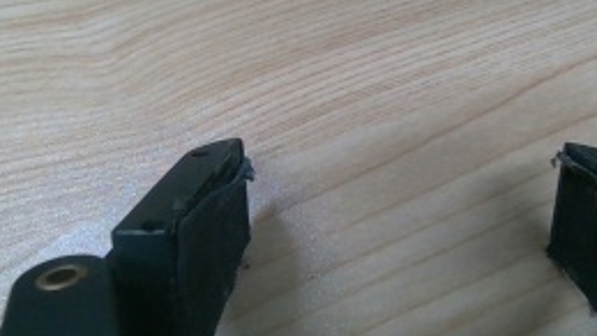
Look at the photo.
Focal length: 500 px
Who is nearer to the camera, the point at (469, 14) or the point at (130, 231)?

the point at (130, 231)

Find the distance between the point at (314, 79) and the camera.

12.7 cm

What is the Euclidean distance between the point at (187, 95) and the point at (515, 37)?

8.7 cm

From the point at (344, 304), how far is the point at (469, 14)?

8.6 cm

From this vantage point, how far off is the point at (132, 77)?

13.2 cm

